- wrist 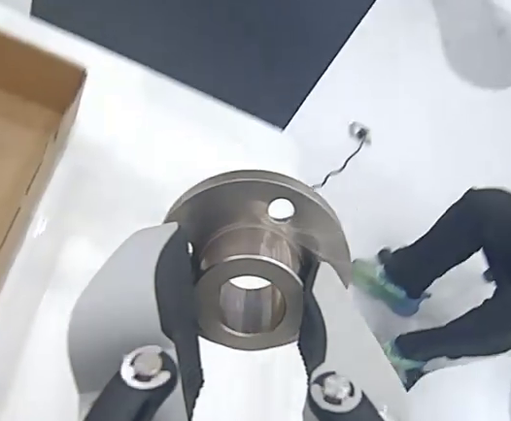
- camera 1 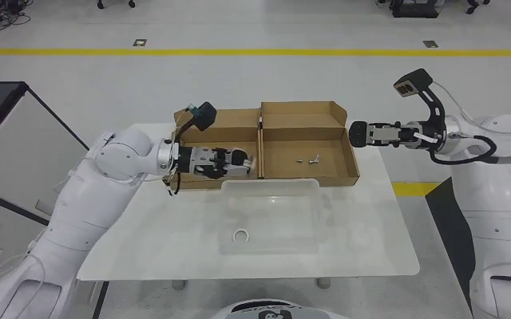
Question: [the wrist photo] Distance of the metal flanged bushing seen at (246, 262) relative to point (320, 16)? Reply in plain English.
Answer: Roughly 115.5 cm in a straight line.

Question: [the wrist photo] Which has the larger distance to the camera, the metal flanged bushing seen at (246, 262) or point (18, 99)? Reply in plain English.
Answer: Point (18, 99) is more distant.

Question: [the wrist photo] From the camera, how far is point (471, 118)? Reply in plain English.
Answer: I'd say 312.8 cm.

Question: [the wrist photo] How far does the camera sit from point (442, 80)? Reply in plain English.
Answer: 325.9 cm, roughly.

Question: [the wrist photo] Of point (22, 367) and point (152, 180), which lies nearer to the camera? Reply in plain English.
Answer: Should be point (22, 367).

